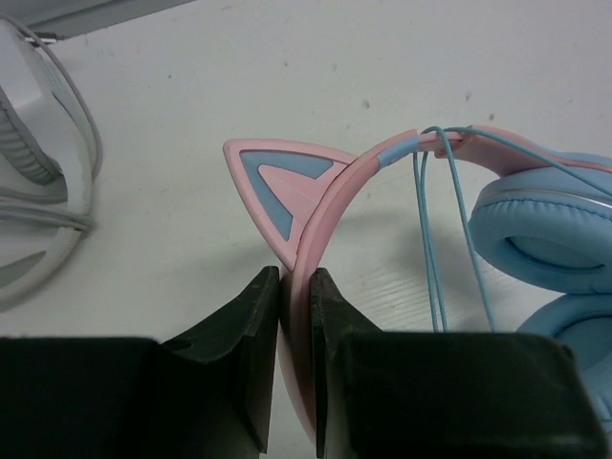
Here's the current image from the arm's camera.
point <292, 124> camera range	12.7 in
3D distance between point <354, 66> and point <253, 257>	7.5 in
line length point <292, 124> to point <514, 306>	9.0 in
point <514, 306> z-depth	11.0 in
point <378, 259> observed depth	11.5 in
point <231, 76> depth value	13.2 in
